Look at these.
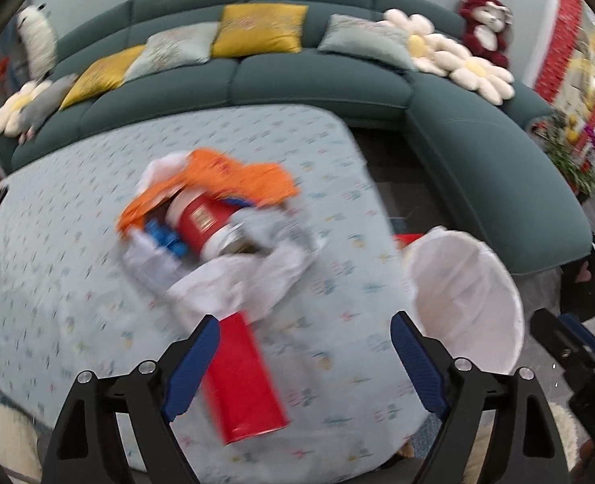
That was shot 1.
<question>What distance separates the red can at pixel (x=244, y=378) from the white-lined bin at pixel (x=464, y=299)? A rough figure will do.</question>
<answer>Around 425 mm.</answer>
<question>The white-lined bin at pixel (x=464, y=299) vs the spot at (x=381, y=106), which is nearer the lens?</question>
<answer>The white-lined bin at pixel (x=464, y=299).</answer>
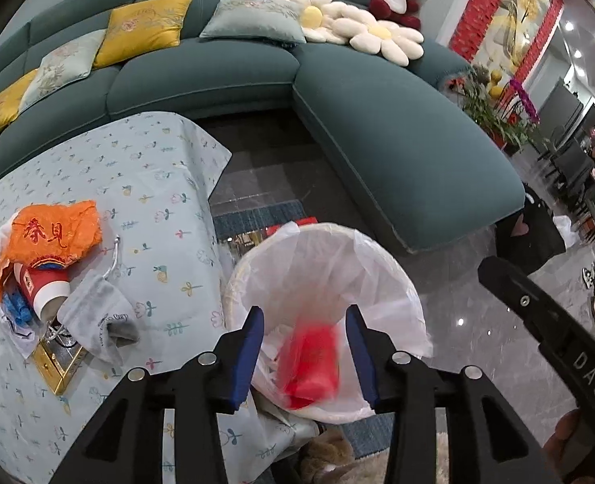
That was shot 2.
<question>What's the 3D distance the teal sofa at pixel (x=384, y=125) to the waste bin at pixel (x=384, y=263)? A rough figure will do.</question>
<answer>Around 386 mm.</answer>
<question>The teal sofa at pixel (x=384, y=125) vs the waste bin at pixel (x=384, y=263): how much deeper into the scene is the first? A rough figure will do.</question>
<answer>Around 204 mm.</answer>
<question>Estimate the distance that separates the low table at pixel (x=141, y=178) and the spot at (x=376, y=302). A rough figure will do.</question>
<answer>Around 381 mm.</answer>
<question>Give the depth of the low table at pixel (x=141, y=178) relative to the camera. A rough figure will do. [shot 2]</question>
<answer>Around 274 mm.</answer>
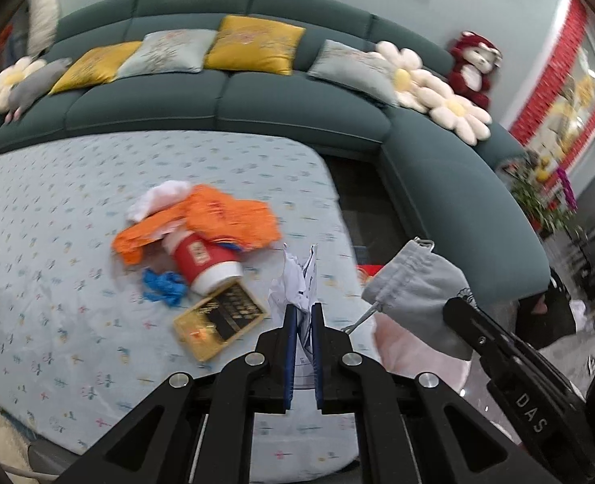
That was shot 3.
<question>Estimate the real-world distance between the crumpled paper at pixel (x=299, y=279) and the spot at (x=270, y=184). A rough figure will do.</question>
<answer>Around 300 mm.</answer>
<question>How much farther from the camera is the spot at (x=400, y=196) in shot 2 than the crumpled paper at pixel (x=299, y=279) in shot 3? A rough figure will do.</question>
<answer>342 mm.</answer>
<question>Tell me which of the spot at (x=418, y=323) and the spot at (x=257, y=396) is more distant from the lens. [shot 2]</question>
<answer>The spot at (x=418, y=323).</answer>
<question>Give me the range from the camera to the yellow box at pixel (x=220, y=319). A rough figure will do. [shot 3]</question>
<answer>Around 245 mm.</answer>
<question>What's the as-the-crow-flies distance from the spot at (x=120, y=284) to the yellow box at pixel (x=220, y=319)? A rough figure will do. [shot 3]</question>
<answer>Around 138 mm.</answer>
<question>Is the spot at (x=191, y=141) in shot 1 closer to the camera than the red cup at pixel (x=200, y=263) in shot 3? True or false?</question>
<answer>False.</answer>
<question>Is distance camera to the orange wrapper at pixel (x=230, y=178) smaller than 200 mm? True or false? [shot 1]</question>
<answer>False.</answer>
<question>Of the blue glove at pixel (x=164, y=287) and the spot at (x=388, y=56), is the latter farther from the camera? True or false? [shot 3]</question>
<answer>True.</answer>
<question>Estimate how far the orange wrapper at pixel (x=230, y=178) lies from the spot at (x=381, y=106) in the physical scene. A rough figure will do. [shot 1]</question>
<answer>Around 837 mm.</answer>
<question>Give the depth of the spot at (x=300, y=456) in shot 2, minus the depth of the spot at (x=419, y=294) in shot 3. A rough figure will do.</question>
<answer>285 mm.</answer>
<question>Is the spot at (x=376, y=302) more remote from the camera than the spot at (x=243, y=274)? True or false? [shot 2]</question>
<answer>True.</answer>
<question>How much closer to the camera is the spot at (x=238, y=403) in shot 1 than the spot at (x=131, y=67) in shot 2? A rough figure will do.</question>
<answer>438 mm.</answer>
